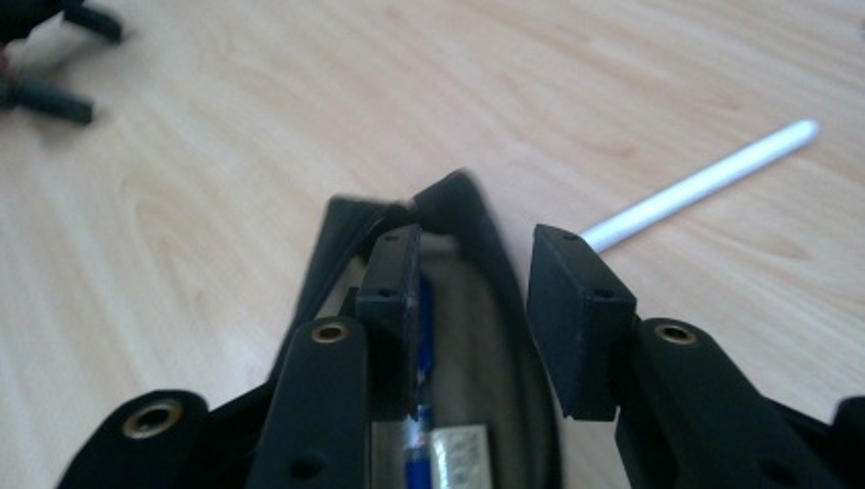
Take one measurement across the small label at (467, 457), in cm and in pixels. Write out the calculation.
Actual size ≈ 2.3 cm
Edges: (431, 459), (488, 456)
Size in the image = √((488 − 431)² + (459 − 456)²) = 57 px
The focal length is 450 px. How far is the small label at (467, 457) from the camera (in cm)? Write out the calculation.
Distance from the camera = focal length × actual size / size in the image = 450 × 2.3 / 57 = 18.2 cm
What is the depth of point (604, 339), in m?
0.07
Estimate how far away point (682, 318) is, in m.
0.20
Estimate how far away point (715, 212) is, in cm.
21.8
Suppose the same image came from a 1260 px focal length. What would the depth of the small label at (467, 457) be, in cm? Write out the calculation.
Distance from the camera = focal length × actual size / size in the image = 1260 × 2.3 / 57 = 50.8 cm
